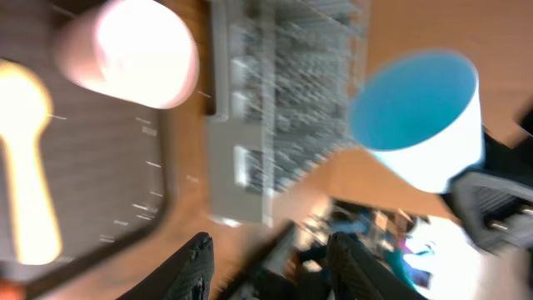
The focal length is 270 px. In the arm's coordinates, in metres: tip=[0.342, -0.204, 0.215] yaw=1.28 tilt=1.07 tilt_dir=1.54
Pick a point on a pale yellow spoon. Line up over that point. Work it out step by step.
Pale yellow spoon: at (27, 107)
Where the gripper would land: (10, 161)
Offset right in the image ≈ 0.014 m
Offset up in the image ≈ 0.039 m
Image right, in the arm's axes = (cos(yaw), sin(yaw)) = (cos(1.28), sin(1.28)) = (0.287, 0.958)
Image up, in the arm's axes = (-sin(yaw), cos(yaw)) = (-0.958, 0.287)
Move = offset right × image right + offset up × image up = 0.014 × (0.287, 0.958) + 0.039 × (-0.958, 0.287) = (-0.033, 0.025) m
New position = tip + move = (0.342, -0.204) + (-0.033, 0.025) = (0.309, -0.179) m
Distance to move = √((-0.033)² + 0.025²) = 0.041 m
Lined up before moving (within 0.02 m)? 0.041 ≥ 0.02, so no
